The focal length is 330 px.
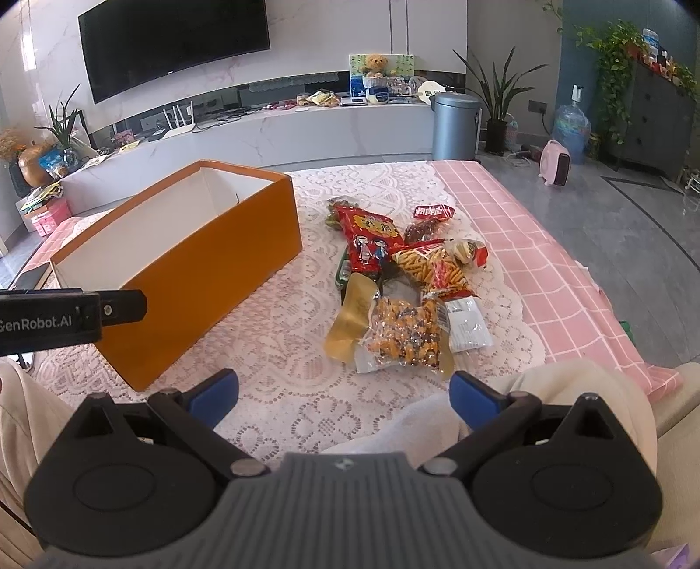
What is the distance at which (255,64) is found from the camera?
149.1cm

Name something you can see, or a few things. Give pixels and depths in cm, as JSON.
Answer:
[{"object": "snacks", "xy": [394, 280], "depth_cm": 38.9}]

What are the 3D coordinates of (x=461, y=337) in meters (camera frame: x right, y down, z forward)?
(0.115, 0.041, 0.308)

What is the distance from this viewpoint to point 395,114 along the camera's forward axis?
5.129 ft

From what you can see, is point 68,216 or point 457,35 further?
point 68,216

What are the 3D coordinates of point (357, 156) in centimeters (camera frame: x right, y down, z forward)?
(6.8, -78.7, 173.0)

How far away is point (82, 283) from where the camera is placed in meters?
0.361

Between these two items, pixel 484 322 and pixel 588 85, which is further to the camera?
pixel 588 85

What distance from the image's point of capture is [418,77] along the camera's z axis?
1.595 metres

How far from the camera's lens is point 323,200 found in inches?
22.68

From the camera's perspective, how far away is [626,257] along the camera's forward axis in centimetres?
104.2

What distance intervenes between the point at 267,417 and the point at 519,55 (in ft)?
7.872

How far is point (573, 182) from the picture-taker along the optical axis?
4.984ft

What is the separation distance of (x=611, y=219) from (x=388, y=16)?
5.389 feet

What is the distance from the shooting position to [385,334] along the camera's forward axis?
29.1 cm

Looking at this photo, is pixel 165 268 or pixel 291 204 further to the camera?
pixel 291 204

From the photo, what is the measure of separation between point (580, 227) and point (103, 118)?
2856mm

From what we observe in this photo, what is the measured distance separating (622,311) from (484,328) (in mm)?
984
